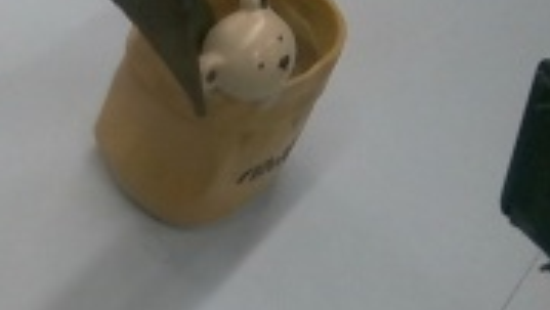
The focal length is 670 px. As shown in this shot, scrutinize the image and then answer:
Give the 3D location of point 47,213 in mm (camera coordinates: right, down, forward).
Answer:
(-88, 23, 250)

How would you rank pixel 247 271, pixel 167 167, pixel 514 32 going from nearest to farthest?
pixel 167 167 → pixel 247 271 → pixel 514 32

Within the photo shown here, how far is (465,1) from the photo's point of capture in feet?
1.405

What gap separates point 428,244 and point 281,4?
0.121 m

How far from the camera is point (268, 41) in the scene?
196mm

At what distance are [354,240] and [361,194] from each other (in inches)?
0.99

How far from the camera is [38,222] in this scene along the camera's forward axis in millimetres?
246

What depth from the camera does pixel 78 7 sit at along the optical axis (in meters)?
0.324

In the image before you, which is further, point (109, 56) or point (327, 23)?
point (109, 56)

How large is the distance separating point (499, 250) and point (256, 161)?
0.129 metres

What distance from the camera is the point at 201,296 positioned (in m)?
0.252

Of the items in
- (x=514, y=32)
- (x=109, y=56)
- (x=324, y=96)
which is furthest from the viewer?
(x=514, y=32)

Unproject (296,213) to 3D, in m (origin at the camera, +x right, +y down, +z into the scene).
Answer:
(0.008, 0.025, 0.290)

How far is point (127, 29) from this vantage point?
0.326m

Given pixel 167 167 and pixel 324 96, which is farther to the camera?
pixel 324 96

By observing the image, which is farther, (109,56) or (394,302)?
(109,56)

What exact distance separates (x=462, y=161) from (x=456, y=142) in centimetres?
1.1

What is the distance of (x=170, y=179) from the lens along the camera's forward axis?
0.243 meters

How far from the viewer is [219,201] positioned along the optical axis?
0.254 metres

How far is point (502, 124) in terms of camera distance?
36.8 centimetres

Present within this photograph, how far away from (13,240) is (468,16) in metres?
0.298

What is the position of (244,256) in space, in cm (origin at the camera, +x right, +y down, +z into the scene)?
(-1.3, 4.0, 26.9)

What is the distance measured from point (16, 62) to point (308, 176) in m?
0.142
